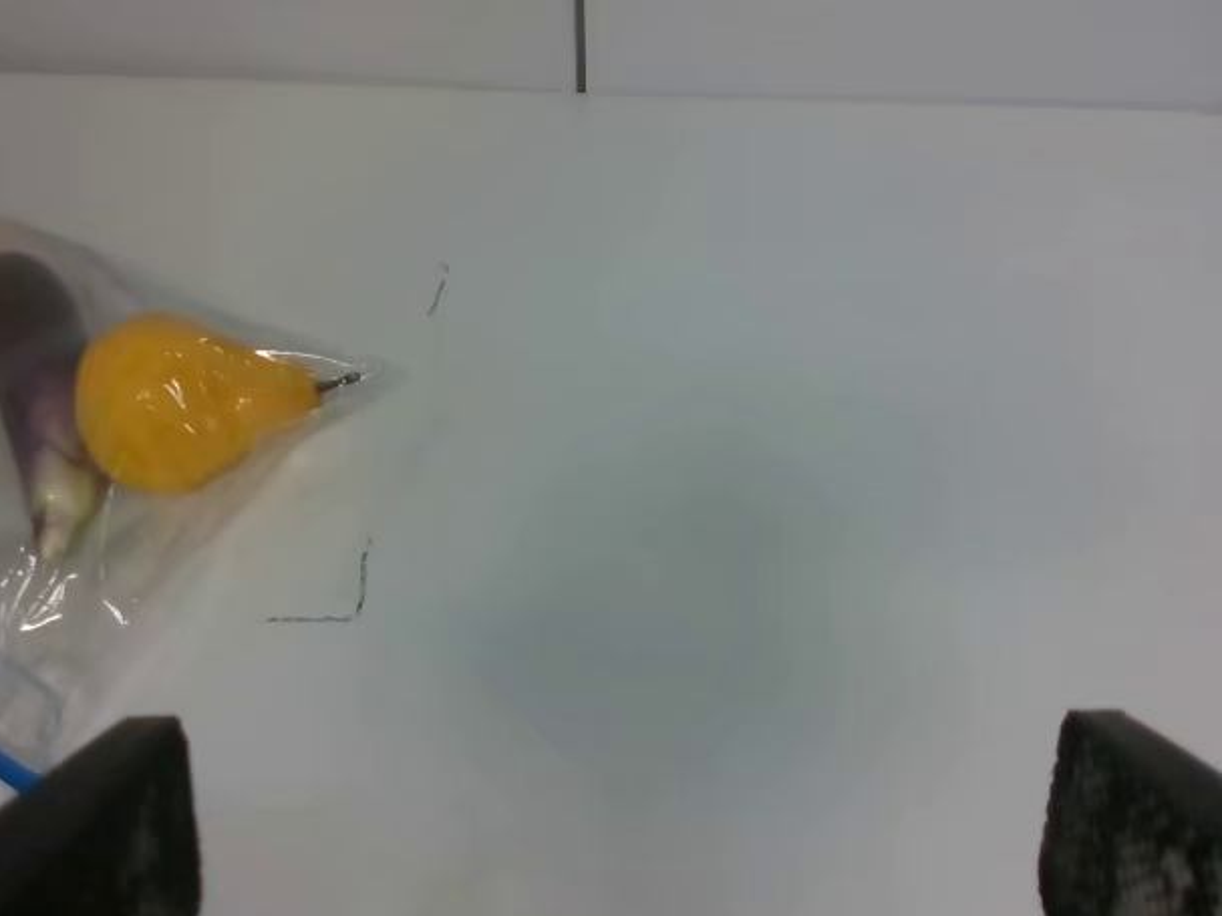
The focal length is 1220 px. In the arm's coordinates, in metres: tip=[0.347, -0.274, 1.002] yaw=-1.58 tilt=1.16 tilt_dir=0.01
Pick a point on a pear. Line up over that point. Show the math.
Pear: pixel (176, 401)
Spot straight below the gripper: below the image
Offset right in the image ≈ -0.162 m
Offset up in the image ≈ 0.305 m
Image right, in the arm's axes = (cos(yaw), sin(yaw)) = (cos(-1.58), sin(-1.58)) = (-0.009, -1.000)
Image up, in the arm's axes = (-sin(yaw), cos(yaw)) = (1.000, -0.009)
Move = offset right · image right + offset up · image up = -0.162 · (-0.009, -1.000) + 0.305 · (1.000, -0.009) = (0.306, 0.159) m
Target = tip + move = (0.347, -0.274) + (0.306, 0.159) = (0.653, -0.115) m
Length of the move = √(0.306² + 0.159²) = 0.345 m
Lined up to begin with (within 0.02 m)? 0.345 ≥ 0.02, so no
